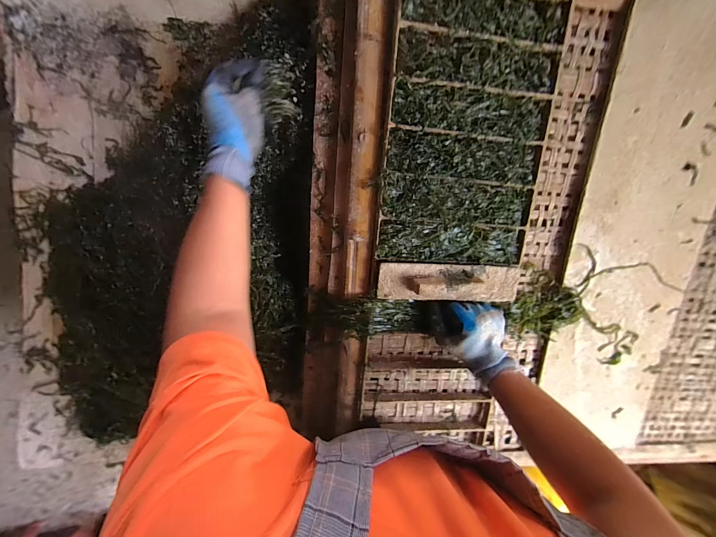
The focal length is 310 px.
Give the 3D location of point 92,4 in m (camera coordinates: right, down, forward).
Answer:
(-0.436, -0.433, 0.511)

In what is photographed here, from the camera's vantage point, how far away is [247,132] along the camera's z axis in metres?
0.391

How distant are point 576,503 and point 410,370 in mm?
252

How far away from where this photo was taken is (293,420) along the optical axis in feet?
1.936

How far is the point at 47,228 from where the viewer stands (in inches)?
20.46

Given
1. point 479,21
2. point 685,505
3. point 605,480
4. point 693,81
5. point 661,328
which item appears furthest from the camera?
point 685,505

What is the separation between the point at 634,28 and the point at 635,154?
167 millimetres

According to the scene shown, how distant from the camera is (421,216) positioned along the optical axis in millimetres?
444

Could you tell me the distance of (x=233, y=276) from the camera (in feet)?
1.146

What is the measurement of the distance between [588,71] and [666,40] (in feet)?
0.331

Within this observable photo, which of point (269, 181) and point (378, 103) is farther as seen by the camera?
point (269, 181)

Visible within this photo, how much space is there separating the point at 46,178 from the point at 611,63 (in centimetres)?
88.9

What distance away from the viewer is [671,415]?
24.98 inches

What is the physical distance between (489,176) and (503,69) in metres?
0.136

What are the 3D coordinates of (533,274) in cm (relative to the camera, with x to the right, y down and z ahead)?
(29.6, 1.0, 52.3)

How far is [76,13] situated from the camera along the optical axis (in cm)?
51.4

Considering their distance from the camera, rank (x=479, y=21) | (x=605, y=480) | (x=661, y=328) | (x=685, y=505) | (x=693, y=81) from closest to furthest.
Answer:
(x=605, y=480), (x=479, y=21), (x=693, y=81), (x=661, y=328), (x=685, y=505)

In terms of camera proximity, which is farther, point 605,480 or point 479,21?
point 479,21

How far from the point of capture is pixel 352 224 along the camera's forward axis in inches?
17.65

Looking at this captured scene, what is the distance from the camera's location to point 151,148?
1.811 feet

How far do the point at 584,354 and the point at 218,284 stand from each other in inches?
24.46

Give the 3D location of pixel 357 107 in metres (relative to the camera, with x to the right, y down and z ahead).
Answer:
(0.000, -0.216, 0.418)
